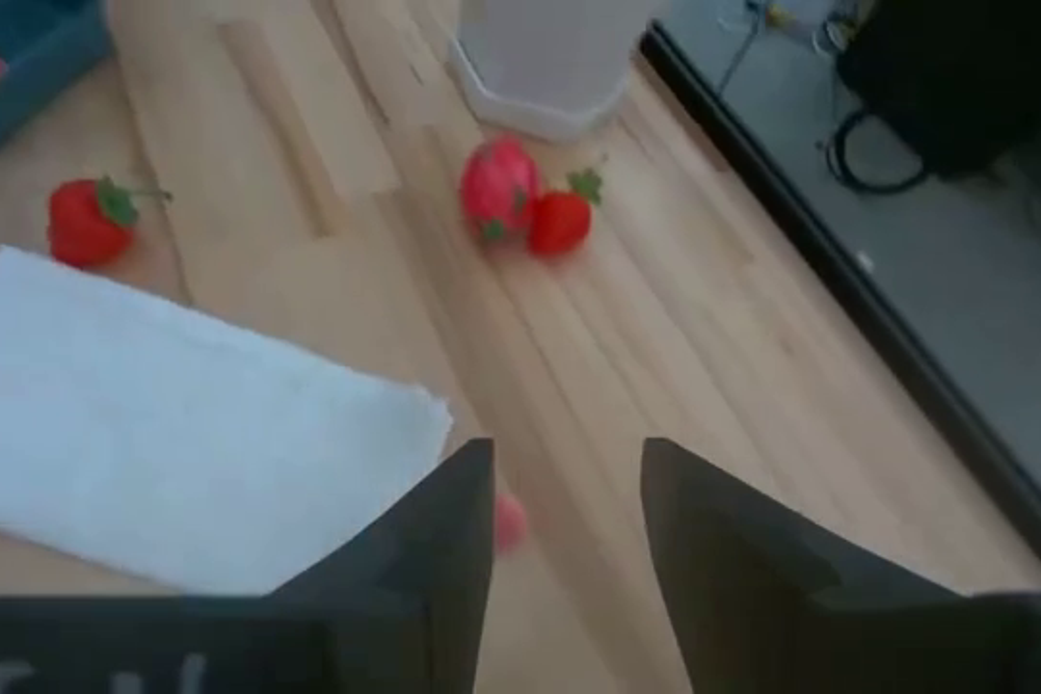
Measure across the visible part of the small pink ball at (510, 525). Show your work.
Real size ≈ 2.6 cm
Edge pixels: (510, 494), (510, 550)
Size in pixels = 550 − 494 = 56 px
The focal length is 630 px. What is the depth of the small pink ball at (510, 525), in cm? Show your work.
Depth = focal length × real size / size in pixels = 630 × 2.6 / 56 = 29.2 cm
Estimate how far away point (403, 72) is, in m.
0.448
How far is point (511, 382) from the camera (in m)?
0.342
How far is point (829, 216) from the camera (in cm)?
180.5
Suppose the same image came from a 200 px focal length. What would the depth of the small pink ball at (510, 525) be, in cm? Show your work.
Depth = focal length × real size / size in pixels = 200 × 2.6 / 56 = 9.3 cm
